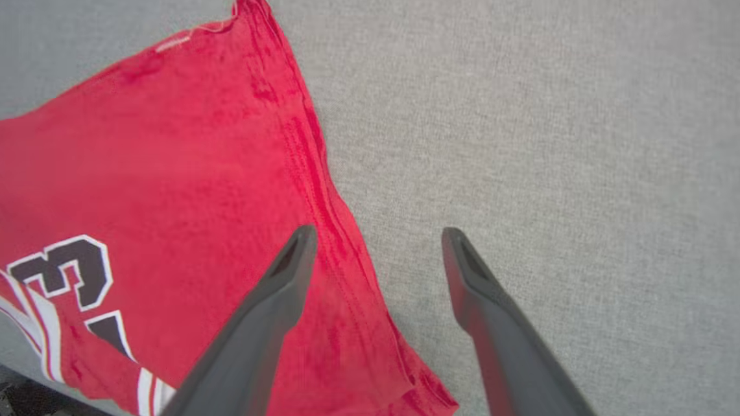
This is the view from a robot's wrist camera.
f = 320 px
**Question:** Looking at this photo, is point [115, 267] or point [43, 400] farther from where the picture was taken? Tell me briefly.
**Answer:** Point [43, 400] is deeper.

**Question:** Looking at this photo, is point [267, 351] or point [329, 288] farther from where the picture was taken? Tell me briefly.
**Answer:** Point [329, 288] is deeper.

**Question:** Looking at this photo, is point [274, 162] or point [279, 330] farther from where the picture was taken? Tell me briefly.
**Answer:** Point [274, 162] is deeper.

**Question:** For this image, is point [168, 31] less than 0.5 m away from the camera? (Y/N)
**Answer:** Y

